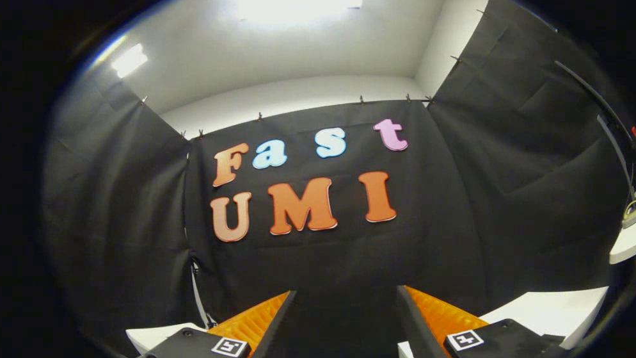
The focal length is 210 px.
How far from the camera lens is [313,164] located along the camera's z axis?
3.714 ft

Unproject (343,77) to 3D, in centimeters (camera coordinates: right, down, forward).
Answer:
(21.4, -120.1, 186.5)

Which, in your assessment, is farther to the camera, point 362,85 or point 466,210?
point 362,85

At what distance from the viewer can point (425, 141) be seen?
1.132 m

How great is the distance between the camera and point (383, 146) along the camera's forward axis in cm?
115.4

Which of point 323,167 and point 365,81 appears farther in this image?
point 365,81

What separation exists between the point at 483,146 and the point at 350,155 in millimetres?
752

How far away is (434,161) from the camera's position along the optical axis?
41.38 inches

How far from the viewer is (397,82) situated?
1.817 m

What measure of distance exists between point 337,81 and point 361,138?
106.4 centimetres

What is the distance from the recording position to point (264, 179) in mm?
1129

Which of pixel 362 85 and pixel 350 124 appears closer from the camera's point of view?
pixel 350 124

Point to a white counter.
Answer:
(551, 311)

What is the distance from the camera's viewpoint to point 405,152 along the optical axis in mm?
1125

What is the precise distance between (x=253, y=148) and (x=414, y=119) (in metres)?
1.062

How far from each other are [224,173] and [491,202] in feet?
4.964

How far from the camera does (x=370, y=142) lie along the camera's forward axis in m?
1.162

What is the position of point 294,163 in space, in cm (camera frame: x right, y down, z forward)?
(-13.2, -10.0, 115.7)
